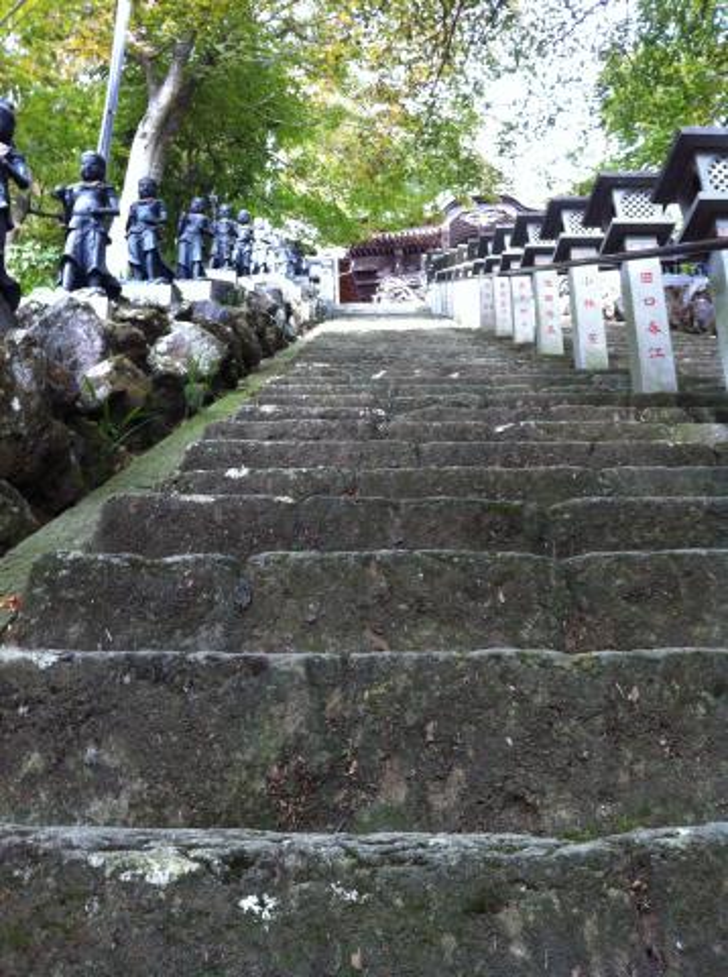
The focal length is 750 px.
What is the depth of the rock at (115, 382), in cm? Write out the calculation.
Endpoints: (79, 382), (151, 382)
Real span ~ 33.8 cm
Span in the image = 151 - 79 = 72 px
Depth = focal length * real span / span in the image = 750 * 33.8 / 72 = 352.1 cm
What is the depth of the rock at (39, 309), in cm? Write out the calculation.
Endpoints: (18, 327), (56, 289)
Real span ~ 31.5 cm
Span in the image = sqrt((56 - 18)**2 + (327 - 289)**2) = 54 px
Depth = focal length * real span / span in the image = 750 * 31.5 / 54 = 437.5 cm
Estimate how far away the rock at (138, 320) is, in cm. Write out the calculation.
Endpoints: (118, 304), (164, 334)
Real span ~ 33.2 cm
Span in the image = sqrt((164 - 118)**2 + (334 - 304)**2) = 55 px
Depth = focal length * real span / span in the image = 750 * 33.2 / 55 = 452.7 cm
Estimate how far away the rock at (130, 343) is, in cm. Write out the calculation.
Endpoints: (110, 323), (146, 365)
Real span ~ 30.4 cm
Span in the image = sqrt((146 - 110)**2 + (365 - 323)**2) = 55 px
Depth = focal length * real span / span in the image = 750 * 30.4 / 55 = 414.5 cm
